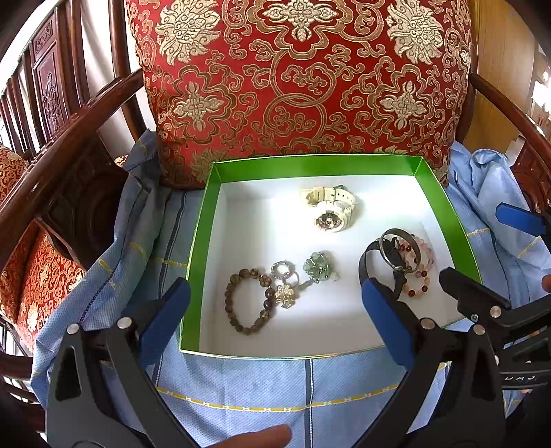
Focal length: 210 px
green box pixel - 200,248
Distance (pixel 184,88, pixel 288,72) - 10.7 centimeters
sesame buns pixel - can't see any sesame buns
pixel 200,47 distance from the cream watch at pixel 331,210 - 21.6 centimeters
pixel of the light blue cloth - 262,386
